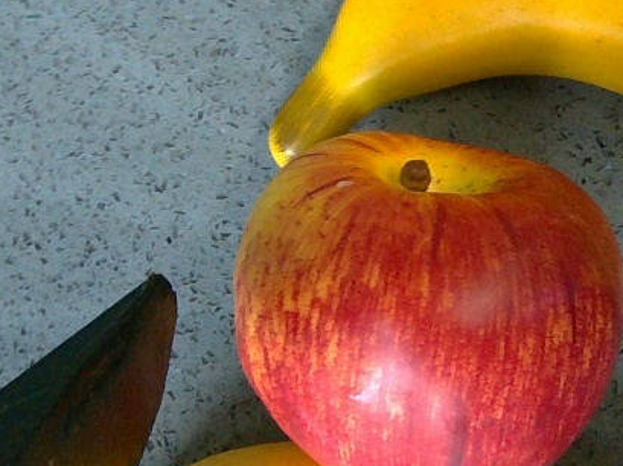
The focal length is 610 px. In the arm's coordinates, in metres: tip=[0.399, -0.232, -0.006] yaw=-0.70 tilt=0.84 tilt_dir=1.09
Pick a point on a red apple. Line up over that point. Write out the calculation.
Red apple: at (431, 287)
Where the gripper would land: (415, 298)
Error right in the picture ≈ 0.004 m
Error up in the picture ≈ 0.000 m
Picture right, in the arm's axes = (cos(yaw), sin(yaw)) = (cos(-0.70), sin(-0.70)) = (0.765, -0.644)
Picture up, in the arm's axes = (-sin(yaw), cos(yaw)) = (0.644, 0.765)
Move = error right × picture right + error up × picture up = 0.004 × (0.765, -0.644) + 0.000 × (0.644, 0.765) = (0.003, -0.003) m
New position = tip + move = (0.399, -0.232) + (0.003, -0.003) = (0.402, -0.235) m
Distance to move = √(0.003² + (-0.003)²) = 0.004 m
Lined up before moving (within 0.02 m)? 0.004 < 0.02, so yes
